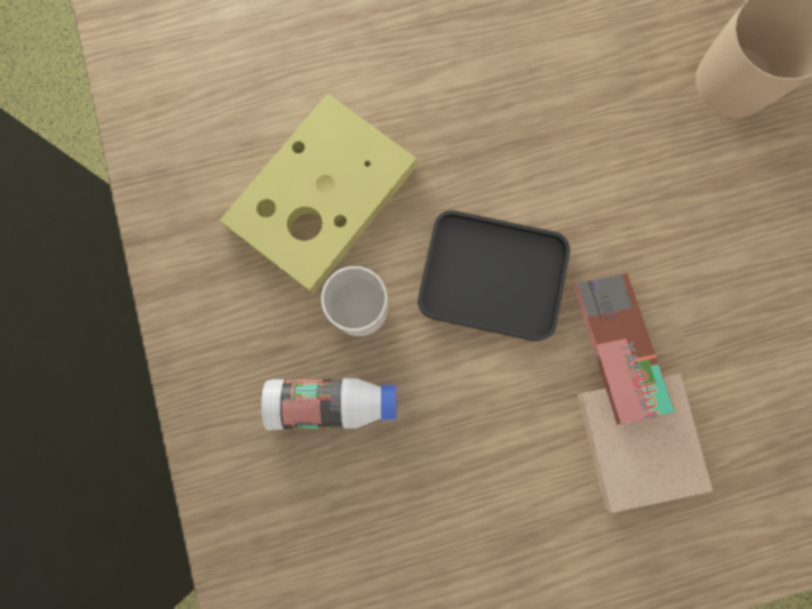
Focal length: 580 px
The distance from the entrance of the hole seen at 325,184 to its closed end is 0.4 cm.
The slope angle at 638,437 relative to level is 0 degrees.
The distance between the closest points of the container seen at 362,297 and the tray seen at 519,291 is 2.8 cm.
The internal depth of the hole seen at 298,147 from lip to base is 2.1 cm.
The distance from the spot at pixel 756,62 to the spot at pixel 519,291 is 33.6 cm.
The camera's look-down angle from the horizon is 81 degrees.
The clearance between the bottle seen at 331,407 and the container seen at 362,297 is 3.9 cm.
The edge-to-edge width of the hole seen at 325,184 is 1.8 cm.
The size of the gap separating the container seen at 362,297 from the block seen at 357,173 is 1.5 cm.
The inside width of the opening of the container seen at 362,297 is 5.2 cm.
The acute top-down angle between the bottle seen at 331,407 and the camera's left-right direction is 1 degree.
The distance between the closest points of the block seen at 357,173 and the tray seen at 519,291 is 4.9 cm.
